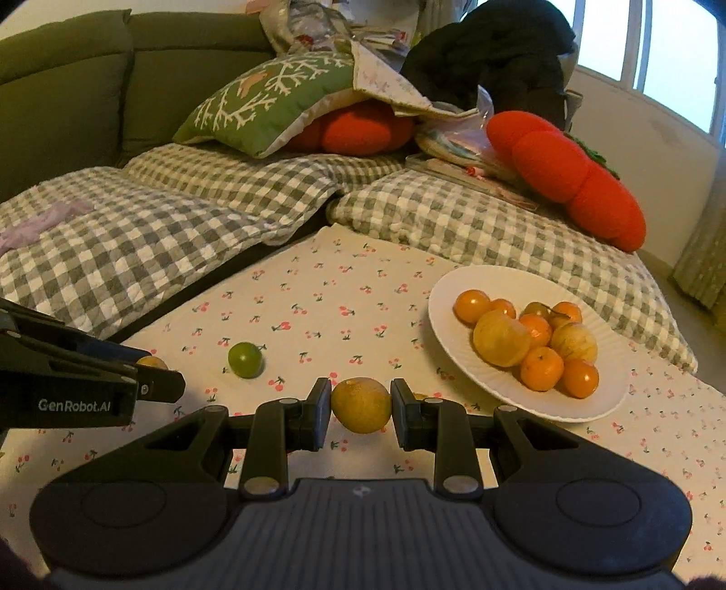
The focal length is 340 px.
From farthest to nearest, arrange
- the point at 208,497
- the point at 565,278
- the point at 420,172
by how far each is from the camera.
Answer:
the point at 420,172 > the point at 565,278 > the point at 208,497

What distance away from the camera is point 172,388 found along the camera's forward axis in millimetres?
165

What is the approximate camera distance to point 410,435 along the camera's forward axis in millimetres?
98

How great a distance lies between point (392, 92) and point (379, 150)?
125 mm

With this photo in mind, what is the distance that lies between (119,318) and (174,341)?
0.060 metres

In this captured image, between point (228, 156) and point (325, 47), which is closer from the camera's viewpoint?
point (228, 156)

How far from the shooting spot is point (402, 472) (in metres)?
0.206

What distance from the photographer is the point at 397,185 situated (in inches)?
18.50

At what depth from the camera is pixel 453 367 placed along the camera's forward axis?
0.948ft

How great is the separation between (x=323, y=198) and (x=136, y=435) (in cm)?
35.4

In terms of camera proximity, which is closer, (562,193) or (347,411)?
(347,411)

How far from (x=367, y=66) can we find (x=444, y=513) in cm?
66.9

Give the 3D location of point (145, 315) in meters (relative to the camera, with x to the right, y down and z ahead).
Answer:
(-0.216, 0.007, 0.290)

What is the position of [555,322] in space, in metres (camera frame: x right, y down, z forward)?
(0.191, 0.014, 0.292)

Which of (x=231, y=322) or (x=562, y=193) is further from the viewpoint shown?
(x=562, y=193)

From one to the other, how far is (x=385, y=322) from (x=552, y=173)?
1.177 ft

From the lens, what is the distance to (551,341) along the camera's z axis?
0.271 meters

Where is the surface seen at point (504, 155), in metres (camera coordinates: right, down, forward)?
(0.249, -0.265, 0.505)

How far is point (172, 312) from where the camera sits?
298 millimetres

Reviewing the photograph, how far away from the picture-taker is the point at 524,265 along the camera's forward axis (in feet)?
1.306

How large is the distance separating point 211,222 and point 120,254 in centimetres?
11.3

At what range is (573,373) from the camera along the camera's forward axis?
233mm

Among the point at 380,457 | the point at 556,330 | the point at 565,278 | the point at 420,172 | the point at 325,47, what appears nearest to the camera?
the point at 380,457
